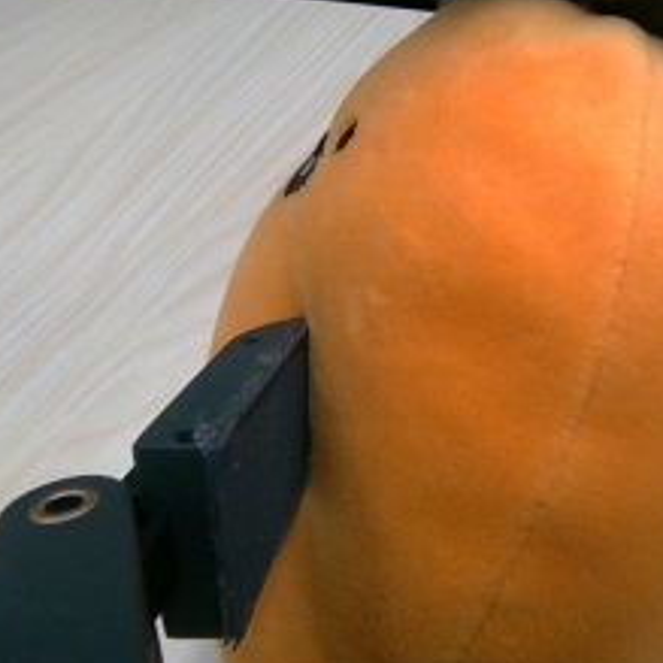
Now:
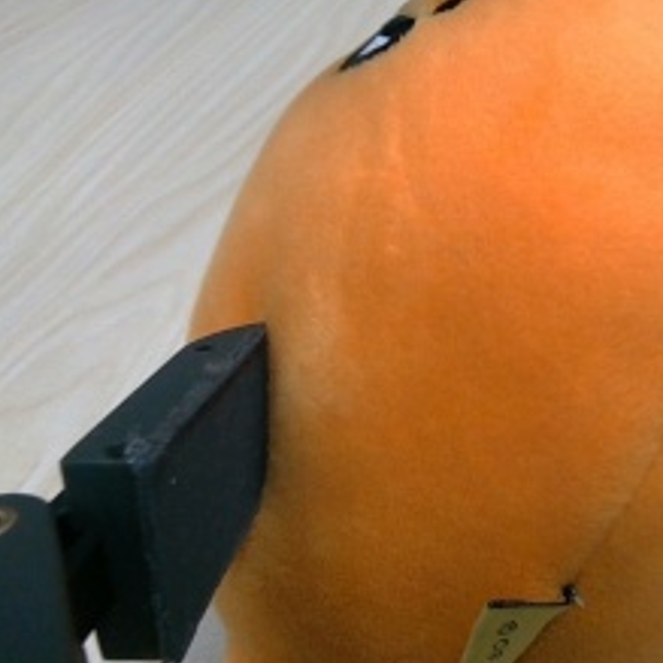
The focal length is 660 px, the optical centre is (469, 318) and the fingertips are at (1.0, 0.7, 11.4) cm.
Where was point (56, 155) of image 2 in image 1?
[119, 192]
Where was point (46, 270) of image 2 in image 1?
[114, 304]
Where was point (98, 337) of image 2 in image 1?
[161, 370]
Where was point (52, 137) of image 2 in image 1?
[116, 174]
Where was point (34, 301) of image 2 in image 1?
[104, 333]
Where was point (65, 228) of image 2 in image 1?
[129, 263]
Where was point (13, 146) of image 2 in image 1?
[81, 182]
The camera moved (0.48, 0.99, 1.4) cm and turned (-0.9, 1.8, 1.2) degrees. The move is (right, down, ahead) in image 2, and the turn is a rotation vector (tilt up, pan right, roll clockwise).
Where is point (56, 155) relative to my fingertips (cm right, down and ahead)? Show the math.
In image 1: (119, 192)
Lens distortion: small
With the camera's turn undone = (119, 192) rotated by (0.9, -1.8, -1.2) degrees = (88, 187)
Parallax in x = 88 - 56 = 32 px
Pixels from centre = 88 - 469 = -381 px
Depth = (focal length * move right - pixels from centre * move ahead) / parallax = (660 * 0.48 - (-381) * 1.4) / 32 = (316.8 - (-533.4)) / 32 = 850.2 / 32 = 26.6 cm
Right of the camera ≈ -16.9 cm
Down from the camera ≈ -6.6 cm
From the fingertips = (right, down, depth) - fingertips = (-16.9, -6.6, 26.6) - (1.0, 0.7, 11.4) = (-17.9, -7.3, 15.2) cm
Between the fingers? no
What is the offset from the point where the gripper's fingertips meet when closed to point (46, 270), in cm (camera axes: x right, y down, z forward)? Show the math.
In image 1: (114, 304)
Lens distortion: small
With the camera's turn undone = (114, 304) rotated by (0.9, -1.8, -1.2) degrees = (86, 301)
Parallax in x = 86 - 46 = 40 px
Pixels from centre = 86 - 469 = -383 px
Depth = (focal length * move right - pixels from centre * move ahead) / parallax = (660 * 0.48 - (-383) * 1.4) / 40 = (316.8 - (-536.2)) / 40 = 853 / 40 = 21.3 cm
Right of the camera ≈ -13.8 cm
Down from the camera ≈ -1.6 cm
From the fingertips = (right, down, depth) - fingertips = (-13.8, -1.6, 21.3) - (1.0, 0.7, 11.4) = (-14.8, -2.3, 9.9) cm
Between the fingers? no
